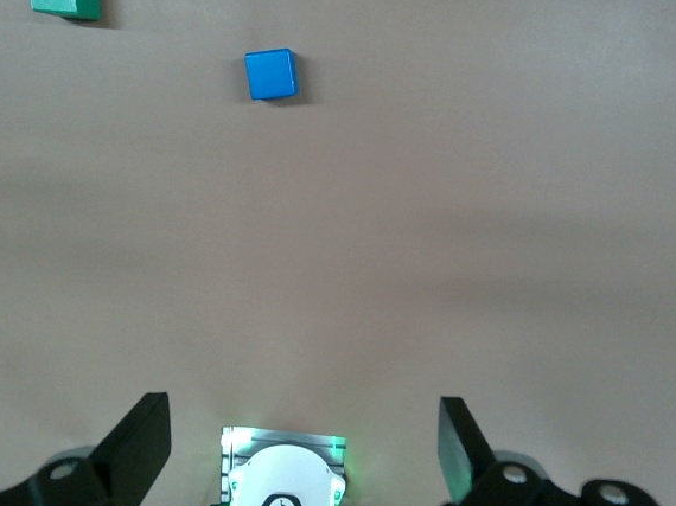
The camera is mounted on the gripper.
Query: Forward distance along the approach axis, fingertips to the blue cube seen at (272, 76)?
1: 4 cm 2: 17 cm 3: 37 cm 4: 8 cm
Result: 3
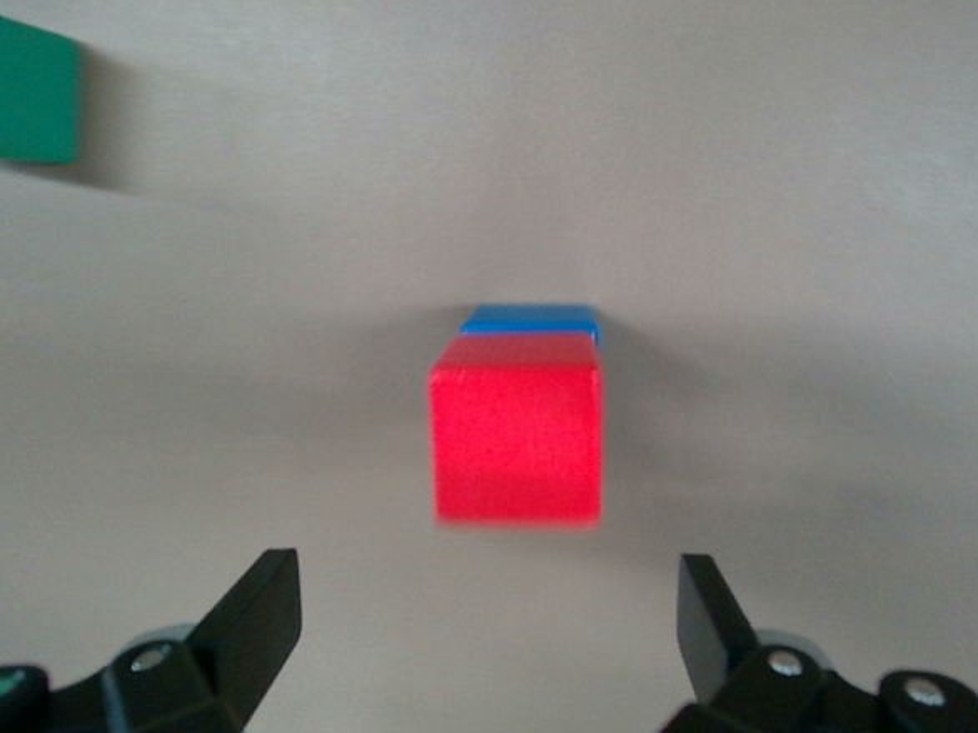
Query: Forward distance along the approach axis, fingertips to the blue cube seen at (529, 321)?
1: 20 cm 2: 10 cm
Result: 2
